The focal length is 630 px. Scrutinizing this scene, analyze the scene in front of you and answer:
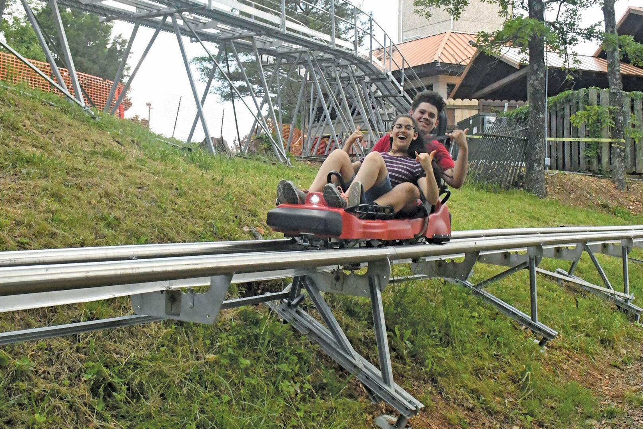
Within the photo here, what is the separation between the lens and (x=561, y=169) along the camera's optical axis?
1592cm

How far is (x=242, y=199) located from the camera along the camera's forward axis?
609 cm

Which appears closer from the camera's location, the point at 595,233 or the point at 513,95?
the point at 595,233

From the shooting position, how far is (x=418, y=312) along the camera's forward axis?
5.02 metres

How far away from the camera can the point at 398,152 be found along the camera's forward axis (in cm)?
471

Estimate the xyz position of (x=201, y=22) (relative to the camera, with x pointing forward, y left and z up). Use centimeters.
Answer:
(1209, 230, 368)

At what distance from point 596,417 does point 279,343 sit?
7.32ft

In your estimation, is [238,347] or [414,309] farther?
[414,309]

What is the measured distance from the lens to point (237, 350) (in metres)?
3.67

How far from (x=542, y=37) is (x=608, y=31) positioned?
5.85ft

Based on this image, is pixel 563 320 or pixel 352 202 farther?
pixel 563 320

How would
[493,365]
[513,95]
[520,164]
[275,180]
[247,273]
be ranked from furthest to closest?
[513,95] → [520,164] → [275,180] → [493,365] → [247,273]

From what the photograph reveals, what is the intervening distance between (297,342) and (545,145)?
39.2 ft

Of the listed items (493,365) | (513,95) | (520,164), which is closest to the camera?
(493,365)

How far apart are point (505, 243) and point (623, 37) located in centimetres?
1040

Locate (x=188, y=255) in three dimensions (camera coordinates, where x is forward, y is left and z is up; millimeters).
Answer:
(3833, 807, -246)

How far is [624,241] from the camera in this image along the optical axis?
21.6ft

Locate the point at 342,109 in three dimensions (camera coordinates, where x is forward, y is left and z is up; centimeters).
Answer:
(2300, -77, 385)

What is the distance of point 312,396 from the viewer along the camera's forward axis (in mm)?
3636

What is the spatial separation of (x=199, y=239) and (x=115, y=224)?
2.22 ft

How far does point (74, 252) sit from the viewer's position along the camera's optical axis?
3.26 meters

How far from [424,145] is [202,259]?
2.44m

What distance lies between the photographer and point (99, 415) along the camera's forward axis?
2926 mm
